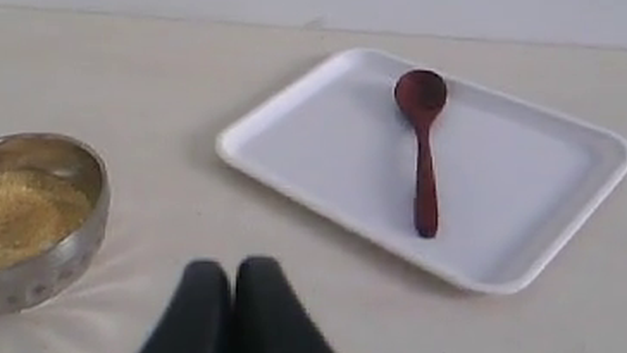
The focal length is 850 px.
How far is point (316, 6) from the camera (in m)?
0.812
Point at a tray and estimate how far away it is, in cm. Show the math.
Position in the image: (526, 171)
Opposite edges: (261, 106), (582, 227)
Span in the image = sqrt((582 - 261)^2 + (227 - 106)^2) = 343 px
Actual span: about 26.2 cm
Distance = focal length * actual span / span in the image = 850 * 26.2 / 343 = 64.9 cm
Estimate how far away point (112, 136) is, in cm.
71.0
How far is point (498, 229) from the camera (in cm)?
57.0
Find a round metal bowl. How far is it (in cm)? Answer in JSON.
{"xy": [12, 288], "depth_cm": 51.7}
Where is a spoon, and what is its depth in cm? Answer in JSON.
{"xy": [419, 90], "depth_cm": 69.7}
